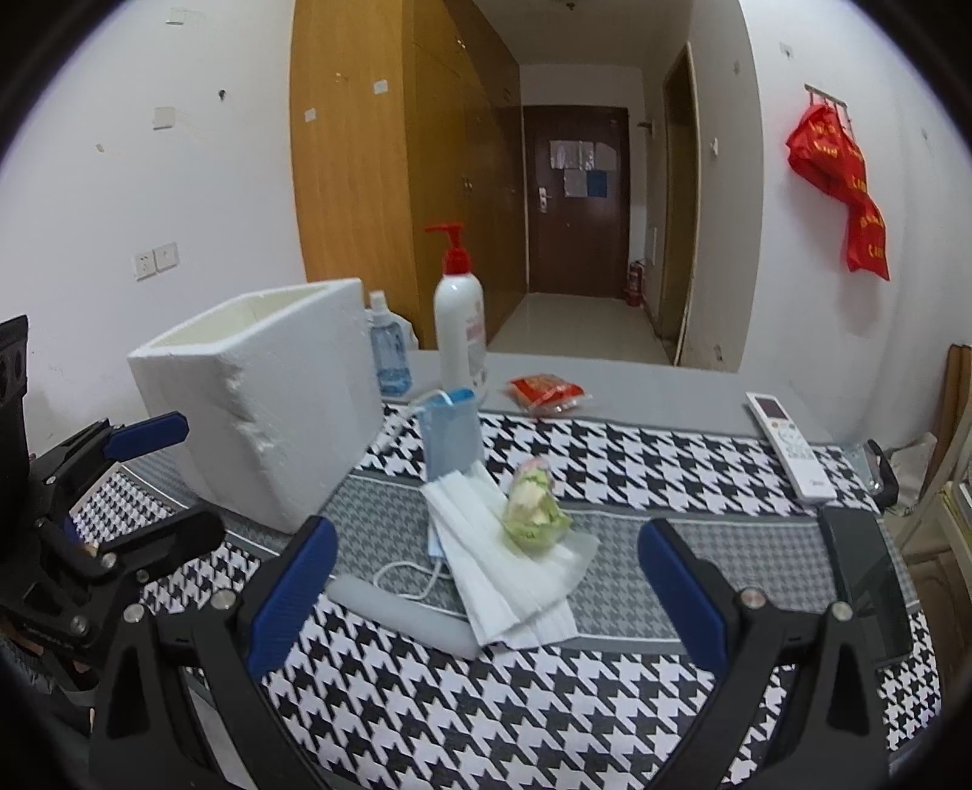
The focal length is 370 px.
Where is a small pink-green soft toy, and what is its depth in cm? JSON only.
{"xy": [535, 507], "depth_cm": 23.0}
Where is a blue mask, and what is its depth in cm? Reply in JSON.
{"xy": [452, 437], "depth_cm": 26.0}
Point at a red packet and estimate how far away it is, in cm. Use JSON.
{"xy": [546, 392], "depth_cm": 39.0}
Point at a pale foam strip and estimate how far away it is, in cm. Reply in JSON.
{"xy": [401, 614], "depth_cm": 19.8}
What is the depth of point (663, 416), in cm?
38.1
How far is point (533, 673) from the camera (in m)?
0.17
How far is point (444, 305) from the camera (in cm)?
34.4
